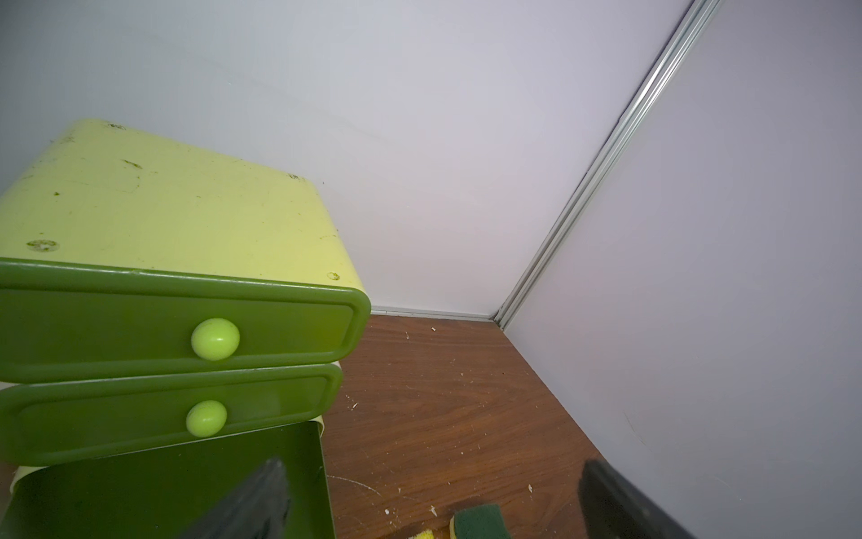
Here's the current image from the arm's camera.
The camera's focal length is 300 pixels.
In the gripper's forward direction, the gap from the tips to the bottom drawer located at (142,495) measures 81 mm.
The axial distance from the jaws to the sponge located at (477,523) is 127 mm.
The left-right offset of the sponge located at (477,523) with respect to the end effector is 53 mm to the right.
